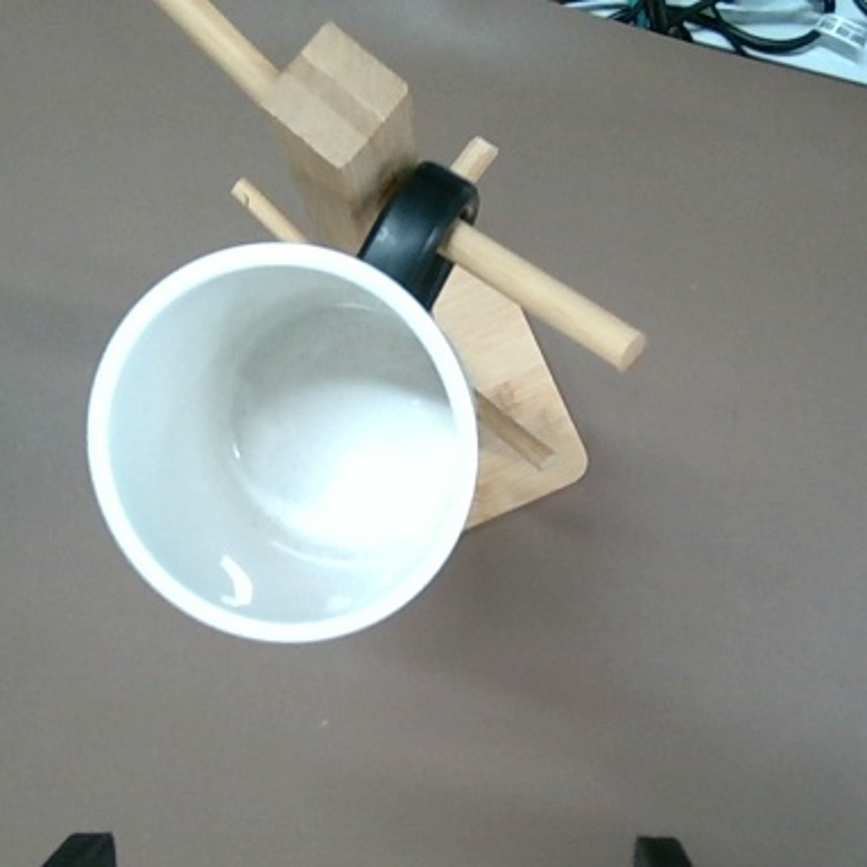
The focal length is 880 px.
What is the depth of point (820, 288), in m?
0.530
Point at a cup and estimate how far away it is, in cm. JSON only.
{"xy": [284, 431], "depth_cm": 28.3}
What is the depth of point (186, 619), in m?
0.536
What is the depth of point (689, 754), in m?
0.520
